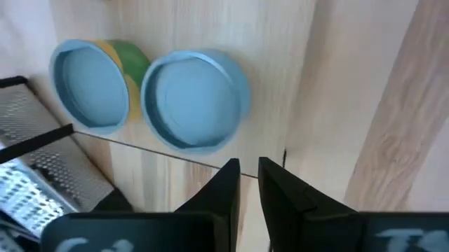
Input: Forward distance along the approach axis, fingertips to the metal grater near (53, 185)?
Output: Approximately 111 millimeters.
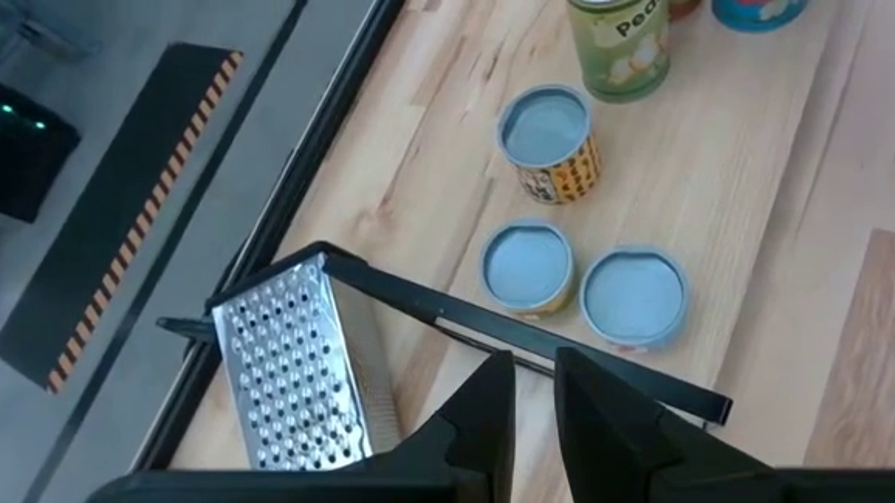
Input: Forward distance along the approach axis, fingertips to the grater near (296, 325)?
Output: Approximately 265 millimeters.
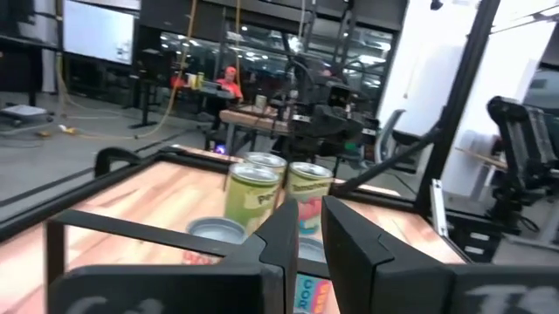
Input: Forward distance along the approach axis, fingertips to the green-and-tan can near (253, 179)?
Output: Approximately 218 millimeters.
